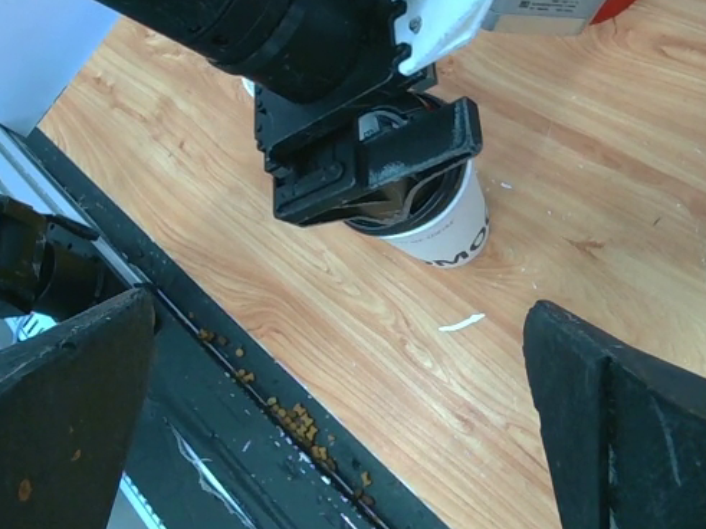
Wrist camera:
Question: From this vantage point, how far off is pixel (357, 256)?
[A] 19.2 in [B] 37.2 in [C] 10.0 in
Answer: A

Question: For this image, determine the depth of pixel (508, 92).
[A] 2.4 in [B] 18.7 in [C] 4.8 in [D] 9.4 in
Answer: B

Question: Is pixel (19, 391) nearer than 1.7 in to the camera or not?
[A] Yes [B] No
Answer: B

Question: How far does pixel (472, 311) sit from pixel (649, 178)?
[A] 11.1 in [B] 3.1 in [C] 20.8 in [D] 5.9 in
Answer: D

Question: In the actual world, pixel (357, 256) is how far from pixel (636, 486)?
[A] 30.0 in [B] 8.5 in [C] 56.5 in [D] 15.9 in
Answer: D

Question: Identify the one closer to the camera: pixel (472, 311) or pixel (636, 486).
[A] pixel (472, 311) [B] pixel (636, 486)
Answer: B

Question: For this image, determine the depth of pixel (456, 347).
[A] 9.3 in [B] 31.3 in [C] 17.1 in
Answer: C

